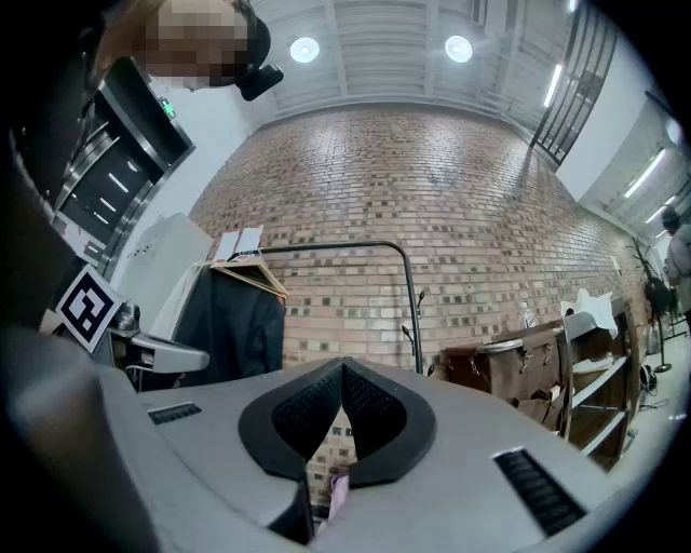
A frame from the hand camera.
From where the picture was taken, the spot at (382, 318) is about 83 centimetres away.
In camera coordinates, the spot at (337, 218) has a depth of 114 centimetres.
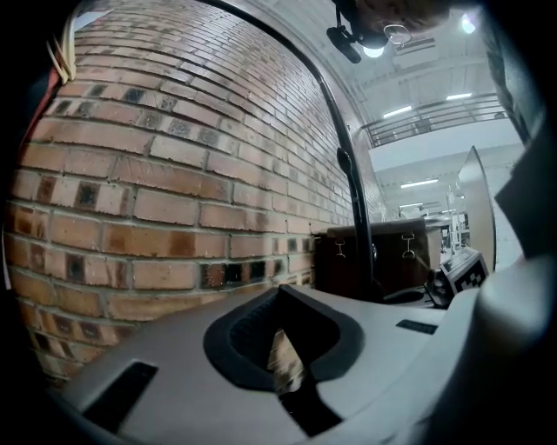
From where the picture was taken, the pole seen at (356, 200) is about 19 centimetres away.
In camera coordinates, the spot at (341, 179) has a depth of 82 centimetres.
